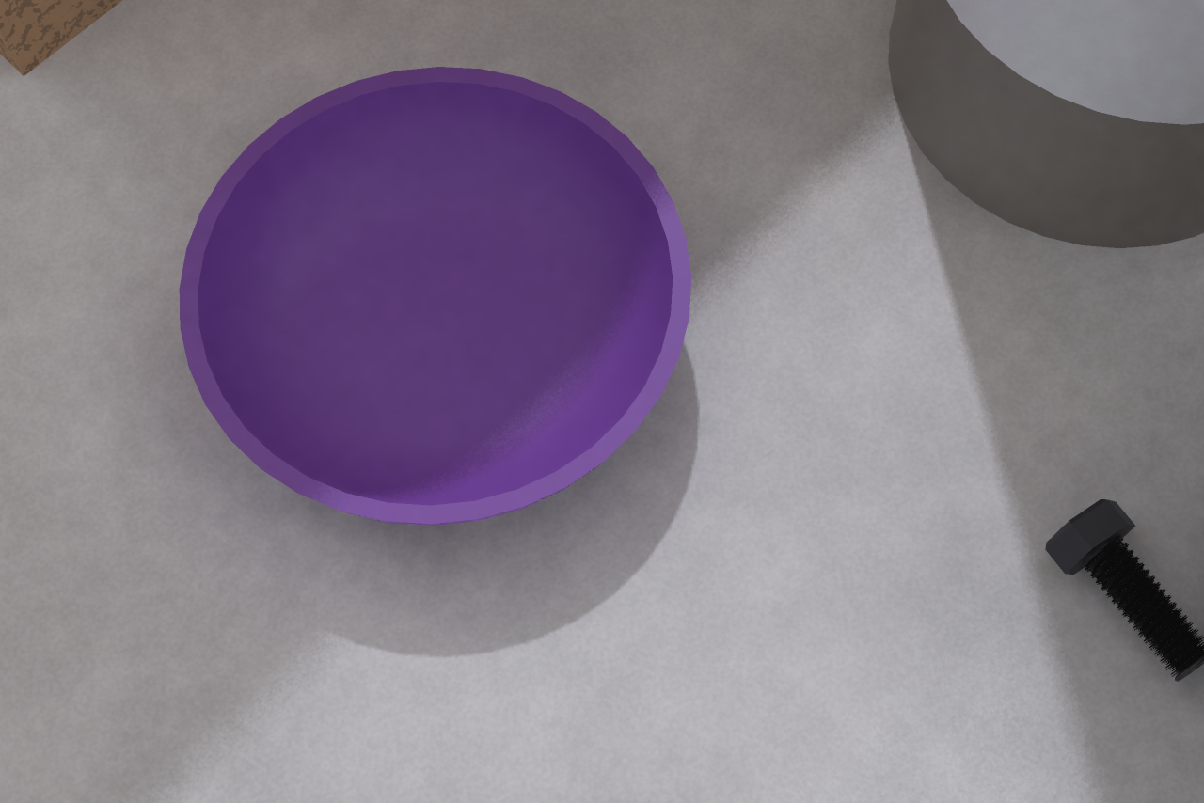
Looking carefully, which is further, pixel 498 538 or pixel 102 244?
pixel 102 244

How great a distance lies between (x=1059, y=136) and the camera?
0.977 feet

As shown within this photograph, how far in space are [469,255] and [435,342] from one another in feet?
0.057

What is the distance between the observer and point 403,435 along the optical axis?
1.004 ft

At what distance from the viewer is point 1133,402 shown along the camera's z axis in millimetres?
312

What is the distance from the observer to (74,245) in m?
0.325

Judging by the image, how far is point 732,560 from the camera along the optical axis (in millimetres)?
301

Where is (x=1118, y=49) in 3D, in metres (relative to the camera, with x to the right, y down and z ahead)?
(0.075, -0.051, 0.273)

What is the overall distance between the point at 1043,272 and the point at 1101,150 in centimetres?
3.1

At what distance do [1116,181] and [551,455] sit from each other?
10.2cm

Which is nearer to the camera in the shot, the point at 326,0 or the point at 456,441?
the point at 456,441

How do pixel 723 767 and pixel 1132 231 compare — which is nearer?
pixel 723 767

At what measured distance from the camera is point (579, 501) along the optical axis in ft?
1.002

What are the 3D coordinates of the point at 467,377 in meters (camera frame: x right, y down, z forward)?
(-0.022, -0.004, 0.310)

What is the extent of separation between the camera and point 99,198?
329 mm

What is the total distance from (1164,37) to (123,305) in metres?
0.175

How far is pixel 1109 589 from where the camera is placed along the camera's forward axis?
291 mm

